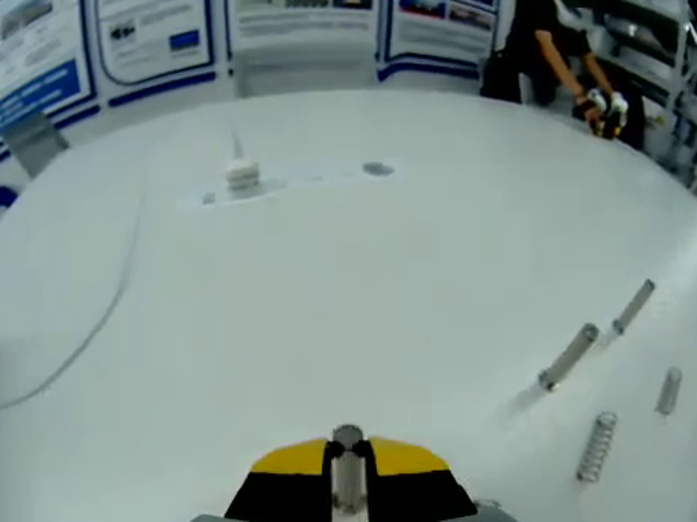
closer one (the spot at <377, 47>, the spot at <75, 323>) = the spot at <75, 323>
d_depth(the spot at <413, 225>, the spot at <227, 276>) = 6.6 cm
distance from camera to the spot at <500, 304> = 23.5 cm
sensor-to-spot at <530, 199> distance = 38.5 cm
the spot at <342, 302> distance from lens = 23.0 cm
real distance the spot at <500, 304> to the spot at <342, 302> = 12.6 cm
